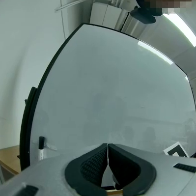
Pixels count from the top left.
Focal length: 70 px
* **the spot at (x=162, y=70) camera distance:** 401 millimeters
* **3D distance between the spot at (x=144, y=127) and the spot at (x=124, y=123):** 98 millimeters
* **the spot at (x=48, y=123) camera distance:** 216 millimeters
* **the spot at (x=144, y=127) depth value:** 251 millimeters
